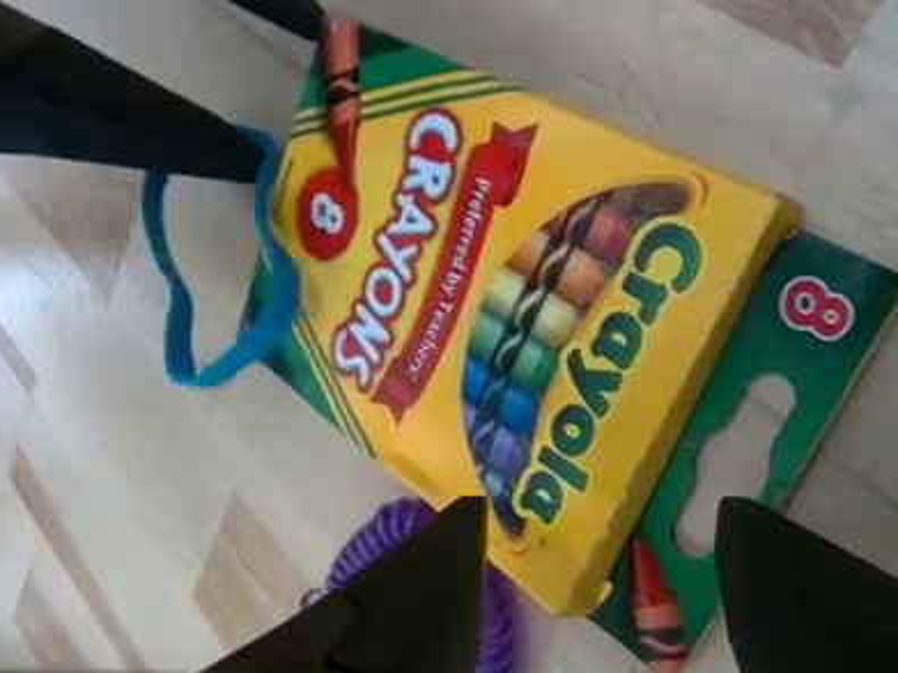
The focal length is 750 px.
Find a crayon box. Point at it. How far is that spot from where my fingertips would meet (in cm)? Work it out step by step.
Where the fingertips would meet: at (602, 524), depth ~ 10.9 cm
Crayon box: at (527, 256), depth ~ 11.9 cm
Forward = object depth - fingertip depth = 11.9 - 10.9 = 1.0 cm
Right of the fingertips ~ -1.1 cm
Down from the fingertips ~ -4.1 cm
Distance = sqrt(forward**2 + right**2 + down**2) = sqrt(1.0**2 + (-1.1)**2 + (-4.1)**2) = 4.4 cm
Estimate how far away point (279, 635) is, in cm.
6.5
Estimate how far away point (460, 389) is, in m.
0.127
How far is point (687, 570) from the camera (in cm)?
11.6
